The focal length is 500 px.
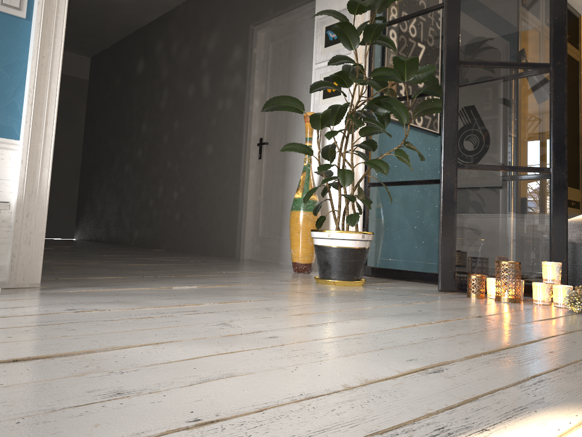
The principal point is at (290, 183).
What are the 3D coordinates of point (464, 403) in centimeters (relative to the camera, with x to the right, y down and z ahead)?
(29, 37, 85)

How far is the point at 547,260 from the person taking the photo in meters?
2.56

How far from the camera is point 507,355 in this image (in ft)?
3.96

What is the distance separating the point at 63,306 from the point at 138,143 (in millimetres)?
5332

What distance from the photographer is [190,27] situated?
593 cm

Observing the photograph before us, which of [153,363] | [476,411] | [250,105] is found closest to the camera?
[476,411]

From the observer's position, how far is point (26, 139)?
2.11 metres

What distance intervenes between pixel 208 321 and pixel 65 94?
301 inches

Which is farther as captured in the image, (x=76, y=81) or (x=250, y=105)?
(x=76, y=81)

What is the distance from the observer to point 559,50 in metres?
2.66

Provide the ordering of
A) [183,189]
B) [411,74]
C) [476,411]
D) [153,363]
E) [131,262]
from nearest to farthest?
[476,411], [153,363], [411,74], [131,262], [183,189]

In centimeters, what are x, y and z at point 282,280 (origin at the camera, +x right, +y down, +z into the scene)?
(-5, 54, 282)

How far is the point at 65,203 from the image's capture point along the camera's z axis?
8005mm

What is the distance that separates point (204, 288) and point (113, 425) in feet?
5.40

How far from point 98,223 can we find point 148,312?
6.29 m

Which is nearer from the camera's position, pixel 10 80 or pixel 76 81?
pixel 10 80

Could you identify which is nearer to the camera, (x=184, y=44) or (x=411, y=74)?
(x=411, y=74)

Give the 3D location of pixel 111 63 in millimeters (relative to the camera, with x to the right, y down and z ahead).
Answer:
(-2723, -1830, 7637)

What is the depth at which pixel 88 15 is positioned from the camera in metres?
6.66

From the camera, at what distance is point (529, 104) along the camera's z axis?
2.64 m

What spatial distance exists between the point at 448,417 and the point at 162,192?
556 centimetres

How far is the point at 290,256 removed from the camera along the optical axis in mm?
4400

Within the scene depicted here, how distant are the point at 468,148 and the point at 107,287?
6.17 feet
